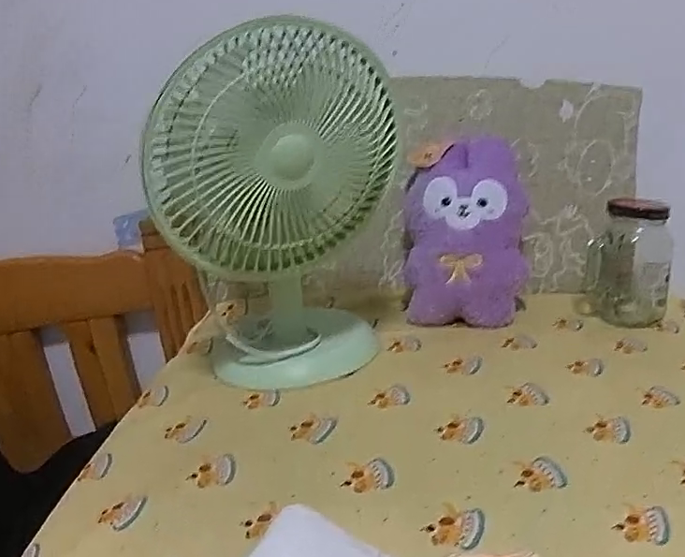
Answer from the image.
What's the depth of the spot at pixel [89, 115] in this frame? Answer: around 71.5 centimeters
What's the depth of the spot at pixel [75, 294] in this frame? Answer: around 75.8 centimeters
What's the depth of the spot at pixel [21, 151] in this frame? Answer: around 73.7 centimeters
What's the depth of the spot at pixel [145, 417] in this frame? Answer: around 49.6 centimeters
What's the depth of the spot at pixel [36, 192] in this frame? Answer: around 75.0 centimeters
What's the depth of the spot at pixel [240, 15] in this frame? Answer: around 66.4 centimeters
